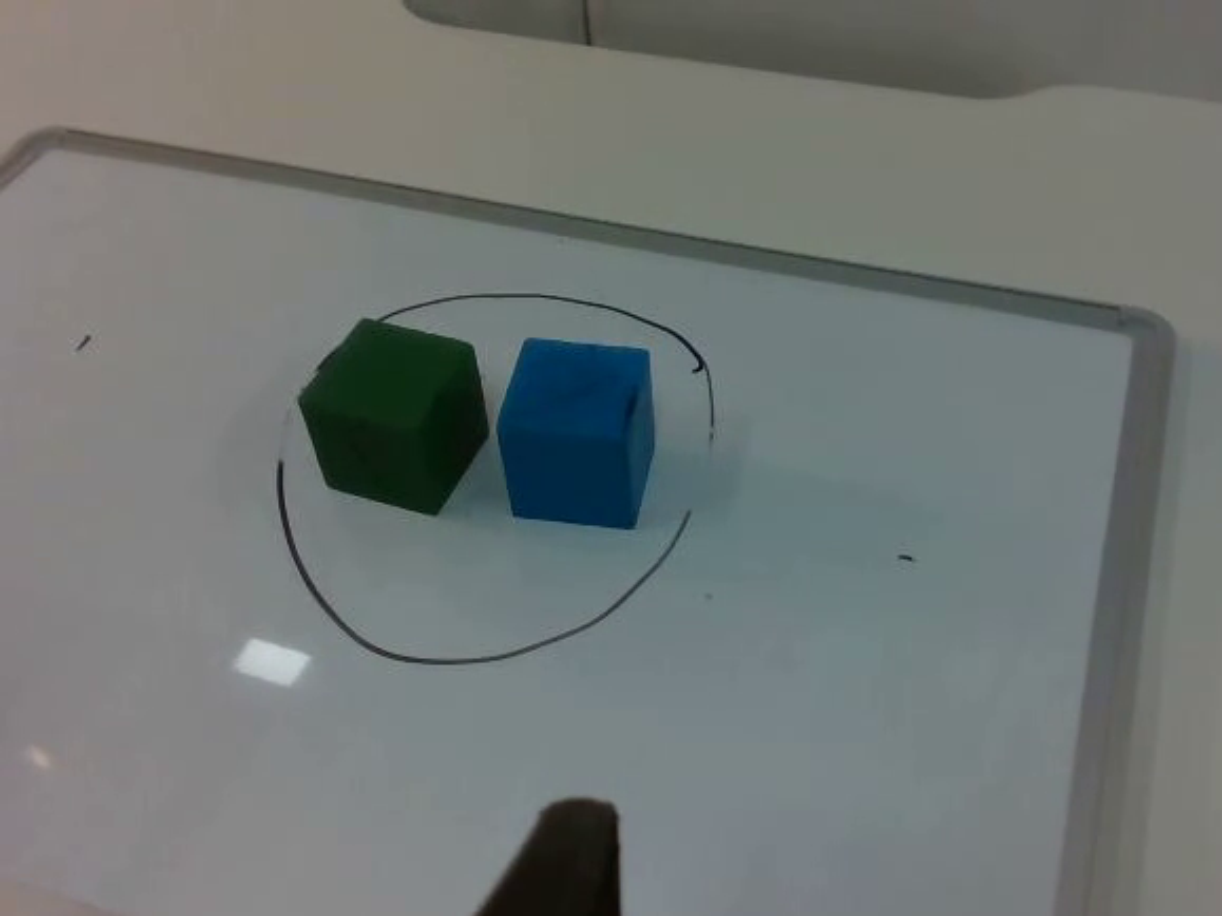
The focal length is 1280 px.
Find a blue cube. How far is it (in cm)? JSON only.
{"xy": [575, 423], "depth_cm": 45.8}
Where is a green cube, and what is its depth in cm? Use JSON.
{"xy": [391, 406], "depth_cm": 46.8}
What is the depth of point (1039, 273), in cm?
59.7
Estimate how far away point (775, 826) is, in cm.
40.7
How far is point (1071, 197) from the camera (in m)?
0.635
